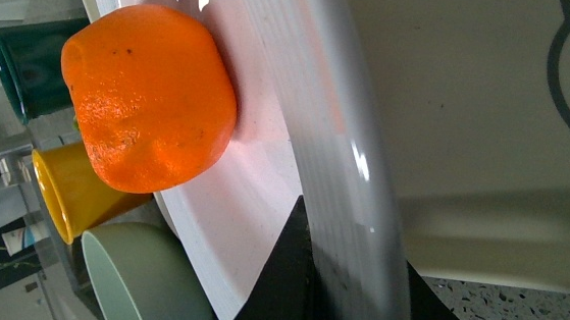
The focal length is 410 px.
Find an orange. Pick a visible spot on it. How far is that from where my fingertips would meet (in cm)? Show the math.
Where the fingertips would meet: at (314, 207), depth: about 10.0 cm
Orange: at (147, 80), depth: about 13.5 cm
Ahead = object depth - fingertip depth = 13.5 - 10.0 = 3.5 cm
Right of the fingertips: about -5.3 cm
Down from the fingertips: about -3.4 cm
Straight-line distance = sqrt(ahead^2 + right^2 + down^2) = sqrt(3.5^2 + (-5.3)^2 + (-3.4)^2) = 7.2 cm
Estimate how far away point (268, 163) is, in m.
0.159
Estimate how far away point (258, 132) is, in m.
0.157
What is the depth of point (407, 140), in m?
0.120
